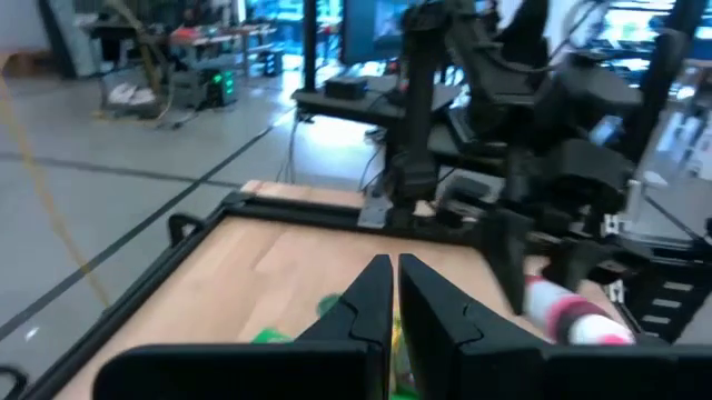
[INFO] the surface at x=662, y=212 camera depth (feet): 8.9
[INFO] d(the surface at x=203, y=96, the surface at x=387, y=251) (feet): 15.5
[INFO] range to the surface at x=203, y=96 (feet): 15.2
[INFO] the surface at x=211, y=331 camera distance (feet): 1.6
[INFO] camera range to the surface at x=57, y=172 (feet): 9.2
